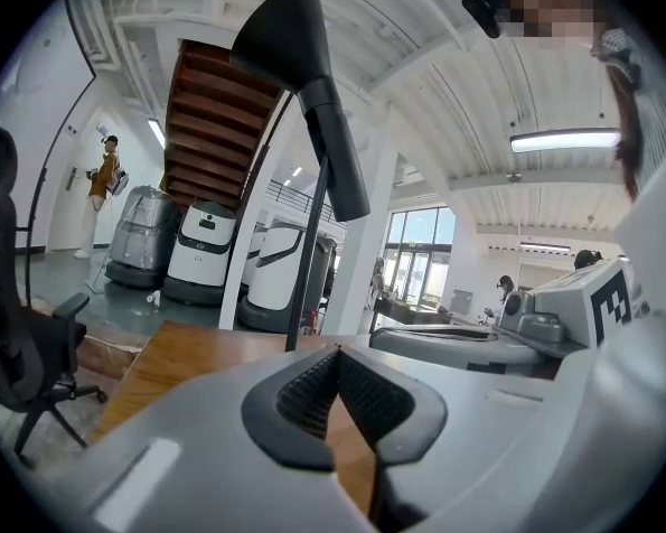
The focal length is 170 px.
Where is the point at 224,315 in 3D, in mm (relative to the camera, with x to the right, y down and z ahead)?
(-784, 353, 1082)

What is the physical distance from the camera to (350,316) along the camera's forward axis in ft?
4.406

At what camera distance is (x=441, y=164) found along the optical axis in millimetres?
1986

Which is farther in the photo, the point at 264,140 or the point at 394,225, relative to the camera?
the point at 394,225

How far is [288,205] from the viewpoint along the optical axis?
6783mm

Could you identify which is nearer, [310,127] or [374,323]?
[310,127]

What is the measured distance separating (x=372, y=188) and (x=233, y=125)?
1.842m

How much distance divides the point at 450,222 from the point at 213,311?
714.8 centimetres

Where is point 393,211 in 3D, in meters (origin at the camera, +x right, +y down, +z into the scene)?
(2.875, -2.647, 7.551)

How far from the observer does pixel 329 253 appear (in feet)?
5.515

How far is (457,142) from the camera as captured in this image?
151.7cm

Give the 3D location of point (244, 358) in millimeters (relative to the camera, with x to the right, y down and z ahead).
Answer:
(-255, 267, 423)

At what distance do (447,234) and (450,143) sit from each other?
15.646 ft

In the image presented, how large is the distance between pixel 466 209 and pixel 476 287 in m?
3.010

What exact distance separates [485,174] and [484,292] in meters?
3.990

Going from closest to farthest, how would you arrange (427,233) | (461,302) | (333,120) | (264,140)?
(333,120) < (264,140) < (461,302) < (427,233)

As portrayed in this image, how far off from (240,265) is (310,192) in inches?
282.09

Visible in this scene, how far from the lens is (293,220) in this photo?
22.897 feet

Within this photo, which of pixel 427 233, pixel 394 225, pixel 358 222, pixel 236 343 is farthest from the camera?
pixel 394 225

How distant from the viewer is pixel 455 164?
1.866 m

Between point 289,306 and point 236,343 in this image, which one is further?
point 289,306

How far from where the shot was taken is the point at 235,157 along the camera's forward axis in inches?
71.61

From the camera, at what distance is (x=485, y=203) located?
2.400 meters
